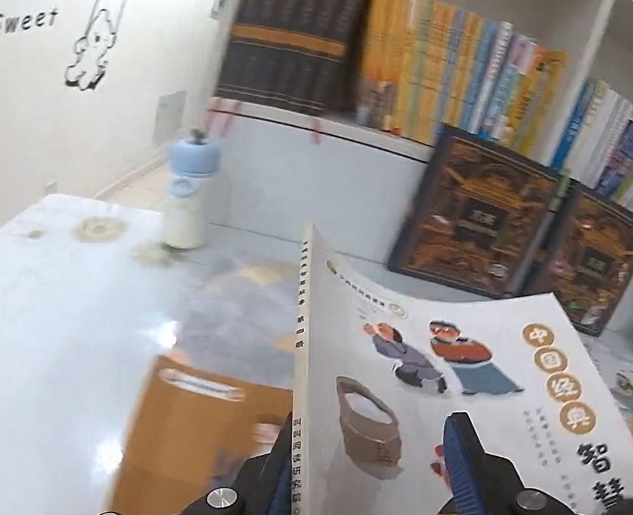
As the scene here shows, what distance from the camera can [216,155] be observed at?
1.579 ft

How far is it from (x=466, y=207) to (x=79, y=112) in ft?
6.598

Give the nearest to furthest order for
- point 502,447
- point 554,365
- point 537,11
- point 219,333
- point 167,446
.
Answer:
point 502,447, point 554,365, point 167,446, point 219,333, point 537,11

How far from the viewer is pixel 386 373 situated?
5.96 inches

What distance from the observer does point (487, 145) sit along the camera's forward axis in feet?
1.613

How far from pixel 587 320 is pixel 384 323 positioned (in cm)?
59.7

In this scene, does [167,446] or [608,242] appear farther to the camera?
[608,242]

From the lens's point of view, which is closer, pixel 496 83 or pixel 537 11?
pixel 496 83

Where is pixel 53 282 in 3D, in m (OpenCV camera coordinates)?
(-0.308, 0.015, 0.391)

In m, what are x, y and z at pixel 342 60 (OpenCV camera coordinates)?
(0.027, -0.276, 0.509)

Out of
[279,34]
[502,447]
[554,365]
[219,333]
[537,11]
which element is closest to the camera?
[502,447]

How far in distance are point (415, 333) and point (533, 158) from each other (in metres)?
0.493

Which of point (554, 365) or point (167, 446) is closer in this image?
point (554, 365)

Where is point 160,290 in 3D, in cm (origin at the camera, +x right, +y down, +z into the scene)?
(-17.6, 3.2, 42.5)

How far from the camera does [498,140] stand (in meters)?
0.560

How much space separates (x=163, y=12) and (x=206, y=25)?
0.755 metres

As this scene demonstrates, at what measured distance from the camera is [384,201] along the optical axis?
0.568m

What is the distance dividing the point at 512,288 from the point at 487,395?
1.636 feet

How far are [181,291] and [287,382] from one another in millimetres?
176

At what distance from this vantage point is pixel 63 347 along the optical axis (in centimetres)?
31.1

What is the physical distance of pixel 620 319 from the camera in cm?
61.9

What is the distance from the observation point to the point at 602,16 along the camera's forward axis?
1.300 feet

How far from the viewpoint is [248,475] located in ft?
0.286
